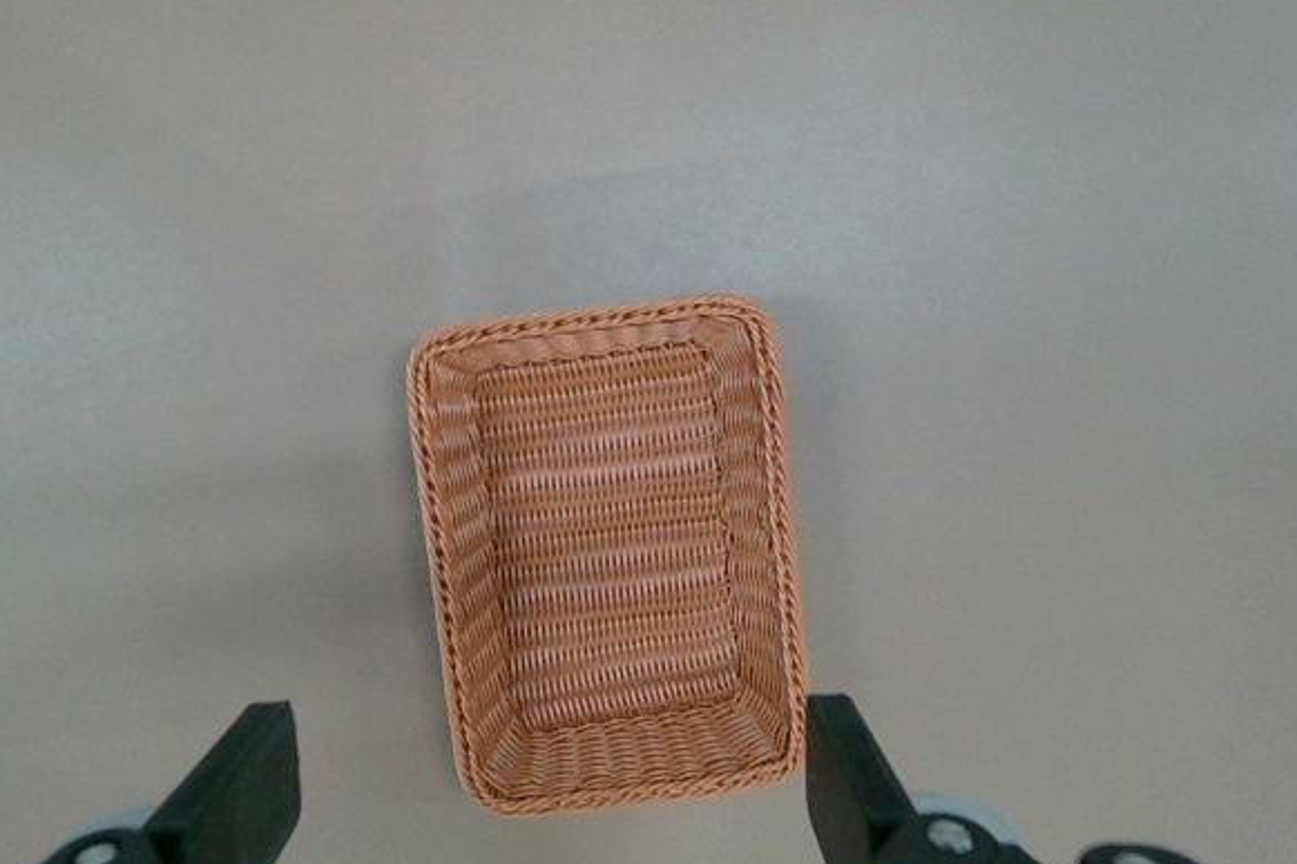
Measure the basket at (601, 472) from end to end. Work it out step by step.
Physical size ≈ 33.9 cm
Endpoints: (585, 310), (643, 800)
Size in the image = √((643 − 585)² + (800 − 310)²) = 493 px
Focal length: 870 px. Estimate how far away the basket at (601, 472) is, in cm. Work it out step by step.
Distance from the camera = focal length × physical size ÷ size in the image = 870 × 33.9 ÷ 493 = 59.8 cm
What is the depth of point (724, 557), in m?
0.64
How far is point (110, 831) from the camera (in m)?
0.11
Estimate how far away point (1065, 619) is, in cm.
64.4
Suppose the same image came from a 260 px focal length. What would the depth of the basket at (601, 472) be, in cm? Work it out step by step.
Distance from the camera = focal length × physical size ÷ size in the image = 260 × 33.9 ÷ 493 = 17.9 cm
